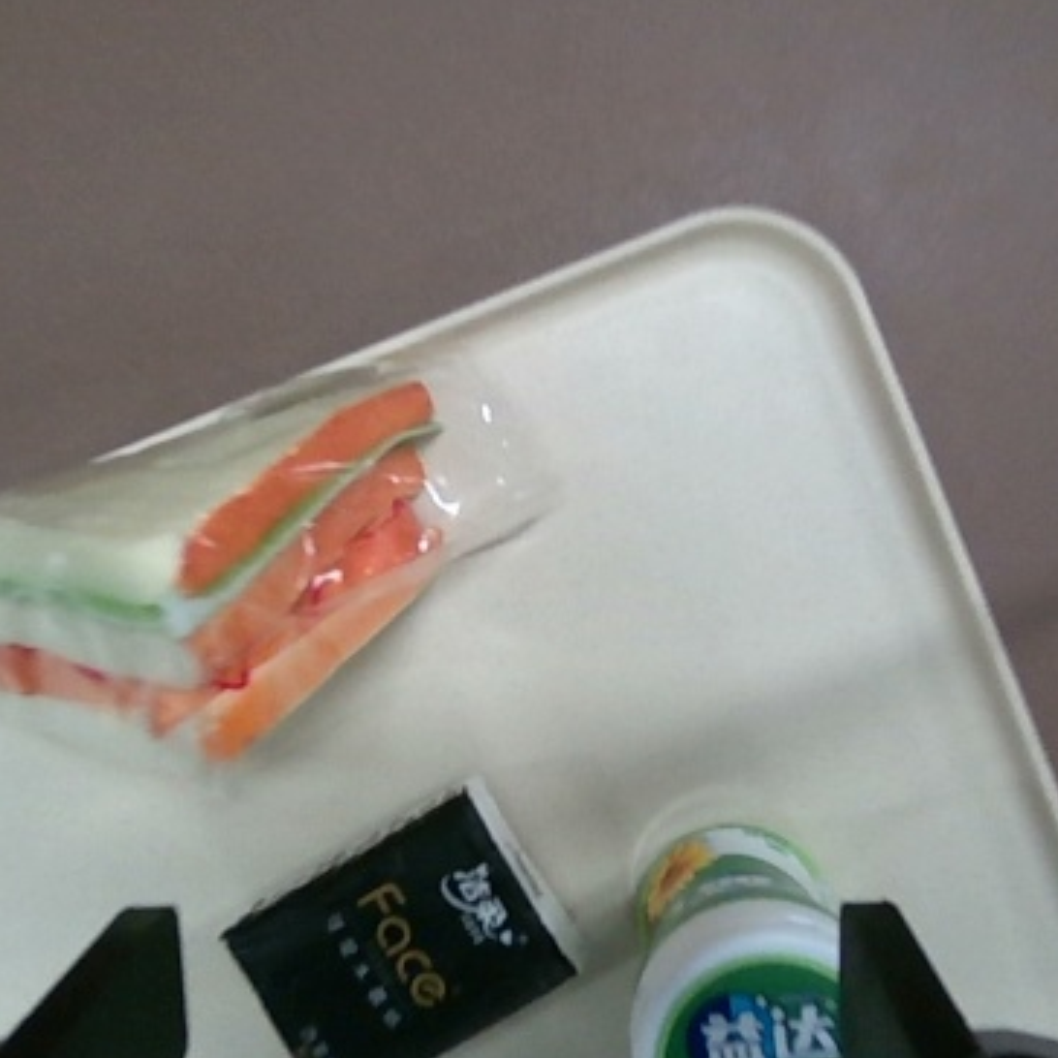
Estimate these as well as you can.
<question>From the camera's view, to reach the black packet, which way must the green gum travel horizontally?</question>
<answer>Left</answer>
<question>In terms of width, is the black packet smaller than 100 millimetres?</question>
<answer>Yep</answer>
